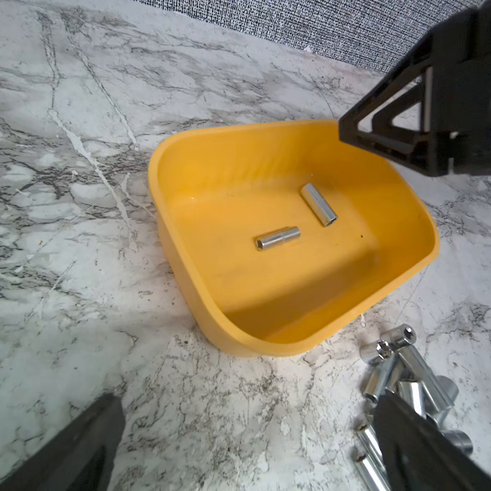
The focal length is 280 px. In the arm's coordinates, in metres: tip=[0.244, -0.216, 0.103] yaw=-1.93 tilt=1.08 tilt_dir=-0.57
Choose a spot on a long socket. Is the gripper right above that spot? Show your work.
Long socket: at (441, 403)
Spot straight below the gripper: (190, 419)
Error right in the image ≈ 0.189 m
Error up in the image ≈ 0.011 m
Image right, in the arm's axes = (cos(yaw), sin(yaw)) = (cos(-1.93), sin(-1.93)) = (-0.352, -0.936)
Image up, in the arm's axes = (-sin(yaw), cos(yaw)) = (0.936, -0.352)
Move = error right * image right + error up * image up = 0.189 * (-0.352, -0.936) + 0.011 * (0.936, -0.352) = (-0.056, -0.181) m
New position = tip + move = (0.244, -0.216) + (-0.056, -0.181) = (0.188, -0.397) m
Length of the move = sqrt((-0.056)^2 + (-0.181)^2) = 0.189 m
Lined up (within 0.02 m)? 0.189 >= 0.02, so no
